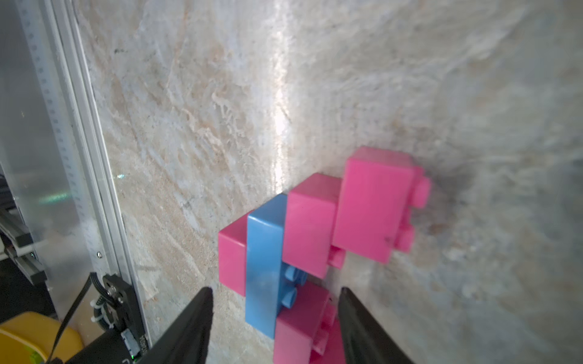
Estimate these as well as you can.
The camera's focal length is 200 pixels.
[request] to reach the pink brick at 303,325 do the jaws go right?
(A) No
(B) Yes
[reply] (B)
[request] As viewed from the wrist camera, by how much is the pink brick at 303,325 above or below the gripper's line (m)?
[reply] Down 0.012 m
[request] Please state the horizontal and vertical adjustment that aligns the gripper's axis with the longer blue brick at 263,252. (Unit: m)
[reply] Left 0.008 m, up 0.020 m
